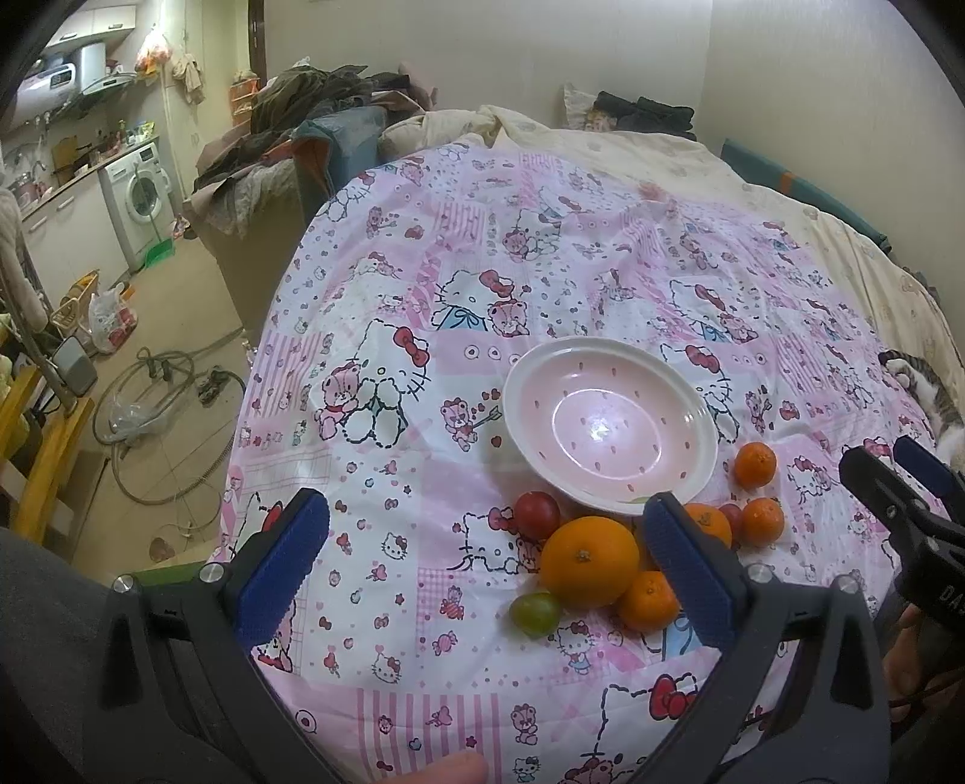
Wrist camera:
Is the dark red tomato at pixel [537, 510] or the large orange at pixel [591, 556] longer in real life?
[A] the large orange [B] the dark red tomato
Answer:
A
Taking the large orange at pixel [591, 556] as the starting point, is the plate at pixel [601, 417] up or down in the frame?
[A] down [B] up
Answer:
B
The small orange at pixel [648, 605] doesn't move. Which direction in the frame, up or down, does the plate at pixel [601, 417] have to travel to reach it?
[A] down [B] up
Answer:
A
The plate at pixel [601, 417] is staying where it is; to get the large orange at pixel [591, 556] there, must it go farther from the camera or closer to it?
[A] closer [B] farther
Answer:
B
